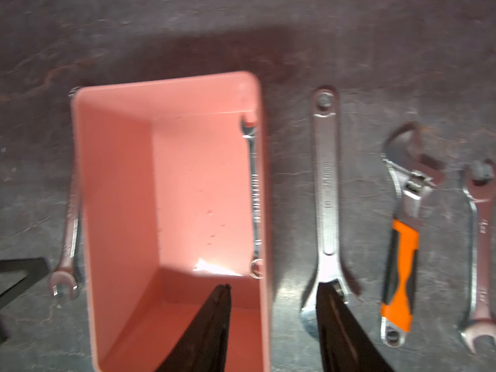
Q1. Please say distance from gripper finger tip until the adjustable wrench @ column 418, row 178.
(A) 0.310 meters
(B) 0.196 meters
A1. (B)

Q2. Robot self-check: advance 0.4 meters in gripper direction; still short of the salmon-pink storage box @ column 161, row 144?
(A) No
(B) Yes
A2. (A)

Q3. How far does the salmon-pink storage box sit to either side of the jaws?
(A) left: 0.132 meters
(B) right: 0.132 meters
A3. (A)

